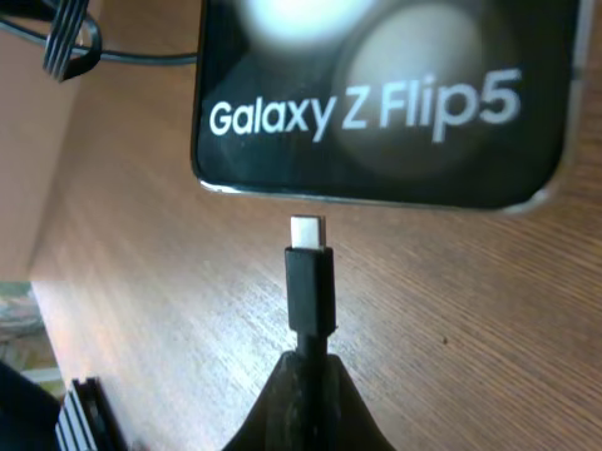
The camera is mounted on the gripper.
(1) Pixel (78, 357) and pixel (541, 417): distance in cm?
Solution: 46.6 cm.
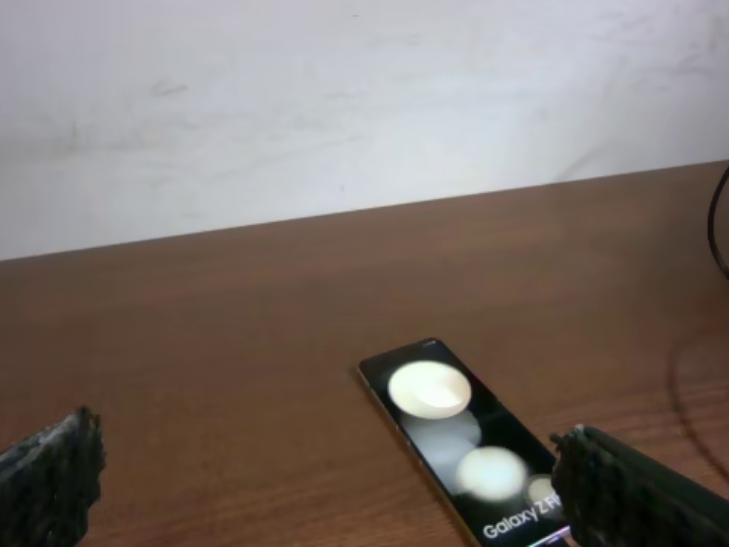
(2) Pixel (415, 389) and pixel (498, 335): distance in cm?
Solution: 10.1 cm.
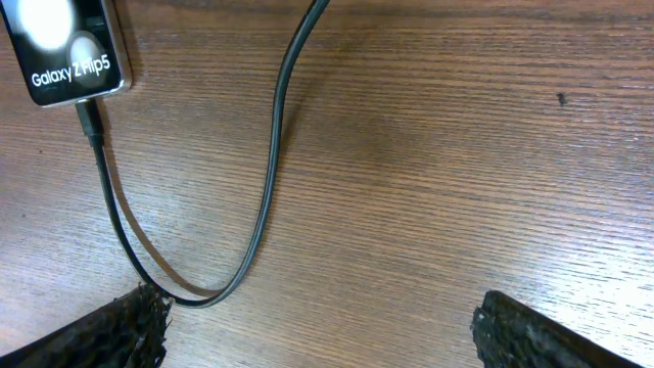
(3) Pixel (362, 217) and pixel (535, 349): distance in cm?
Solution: 9.2 cm.
